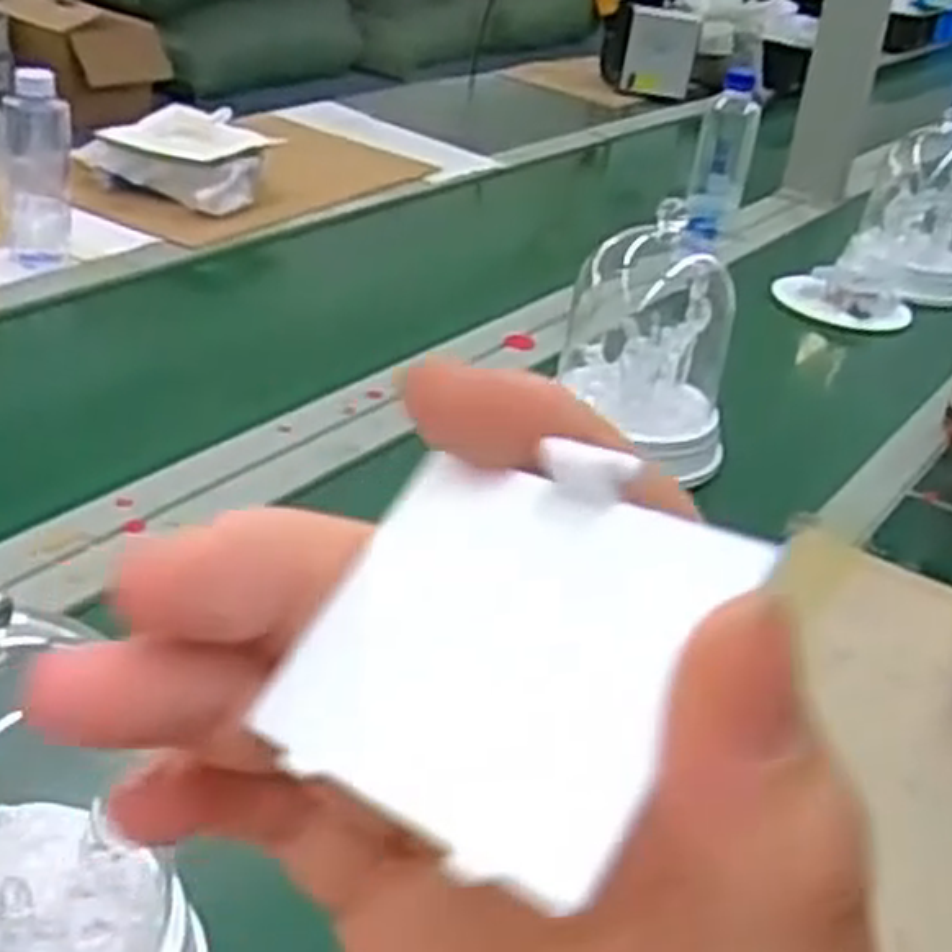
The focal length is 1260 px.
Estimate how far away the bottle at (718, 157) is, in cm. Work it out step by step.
Edges: (742, 66), (705, 247)
True span ≈ 21.4 cm
Span in pixels = sqrt((742 - 705)^2 + (247 - 66)^2) = 185 px
Distance from the camera = focal length * true span / span in pixels = 1260 * 21.4 / 185 = 145.8 cm
